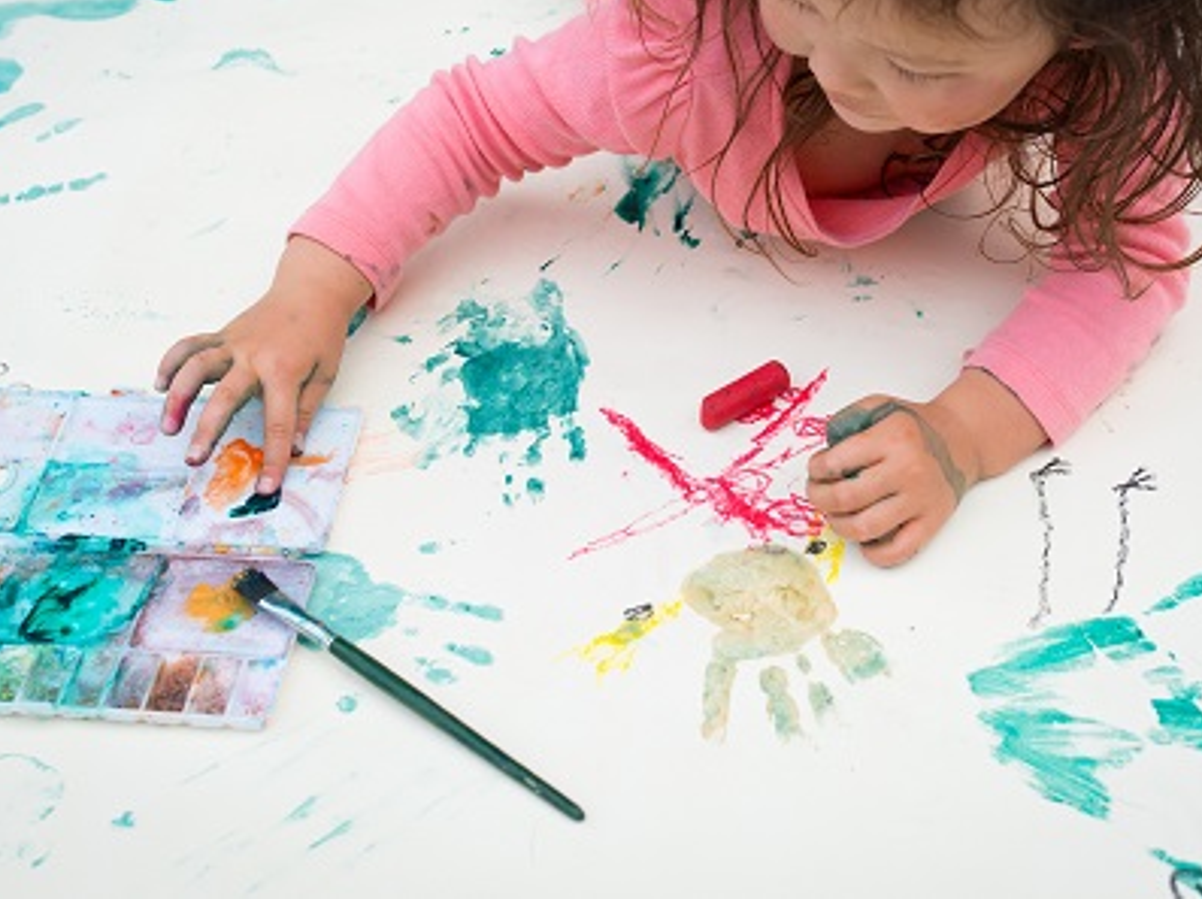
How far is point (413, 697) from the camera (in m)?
0.744
